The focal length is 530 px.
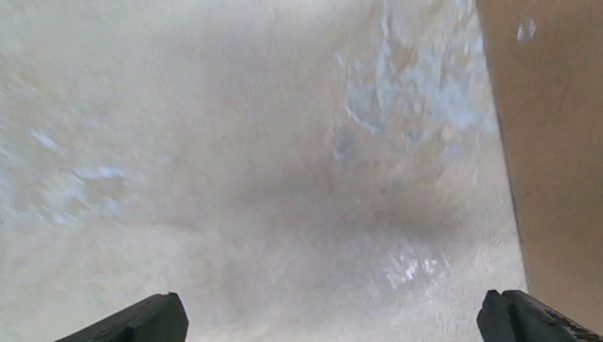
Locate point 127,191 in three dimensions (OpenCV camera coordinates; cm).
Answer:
(-5.5, 0.7, 17.8)

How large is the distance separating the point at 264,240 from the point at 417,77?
0.071m

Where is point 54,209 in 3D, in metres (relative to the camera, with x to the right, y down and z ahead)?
(-0.080, 0.013, 0.184)

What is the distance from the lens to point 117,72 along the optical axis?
167 millimetres

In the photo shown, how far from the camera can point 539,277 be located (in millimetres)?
162

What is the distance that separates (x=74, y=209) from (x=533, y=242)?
150 millimetres

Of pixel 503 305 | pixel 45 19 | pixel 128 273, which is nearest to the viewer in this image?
pixel 503 305

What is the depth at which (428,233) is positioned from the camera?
0.542 feet

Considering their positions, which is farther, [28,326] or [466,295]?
[28,326]

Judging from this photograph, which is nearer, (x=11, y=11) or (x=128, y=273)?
(x=11, y=11)

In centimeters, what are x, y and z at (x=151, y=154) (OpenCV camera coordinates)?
(-4.6, -0.5, 17.3)

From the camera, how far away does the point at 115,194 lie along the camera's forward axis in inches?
7.06

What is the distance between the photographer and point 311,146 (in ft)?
0.536

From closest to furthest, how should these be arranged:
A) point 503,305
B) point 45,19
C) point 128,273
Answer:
point 503,305 → point 45,19 → point 128,273

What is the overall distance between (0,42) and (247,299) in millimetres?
108

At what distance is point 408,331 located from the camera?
17.7 centimetres

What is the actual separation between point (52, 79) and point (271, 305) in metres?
0.098

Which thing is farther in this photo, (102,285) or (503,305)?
(102,285)

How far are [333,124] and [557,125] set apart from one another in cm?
6.6

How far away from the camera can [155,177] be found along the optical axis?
0.175 meters

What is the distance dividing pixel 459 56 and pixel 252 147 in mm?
67

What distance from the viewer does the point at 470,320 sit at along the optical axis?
6.75 inches

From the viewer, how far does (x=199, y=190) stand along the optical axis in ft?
0.571
